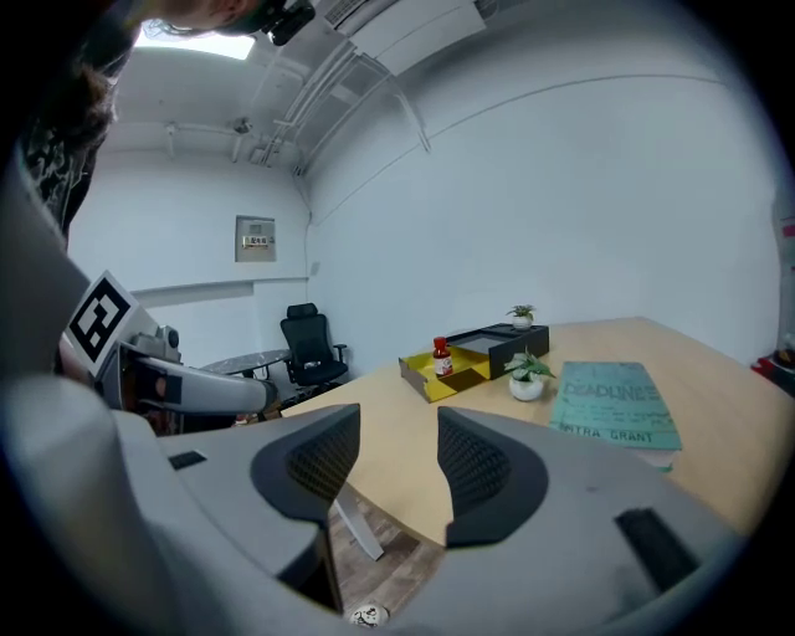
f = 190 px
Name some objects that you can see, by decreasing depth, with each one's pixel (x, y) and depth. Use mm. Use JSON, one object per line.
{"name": "black office chair", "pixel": [312, 363], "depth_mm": 1968}
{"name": "metal electrical panel", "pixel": [255, 241], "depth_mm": 1785}
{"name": "round table", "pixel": [245, 364], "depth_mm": 1124}
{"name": "small potted plant", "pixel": [523, 318], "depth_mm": 508}
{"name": "red bottle", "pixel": [442, 362], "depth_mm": 454}
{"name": "yellow and black box", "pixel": [470, 368], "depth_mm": 395}
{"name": "small potted plant", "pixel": [527, 372], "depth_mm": 281}

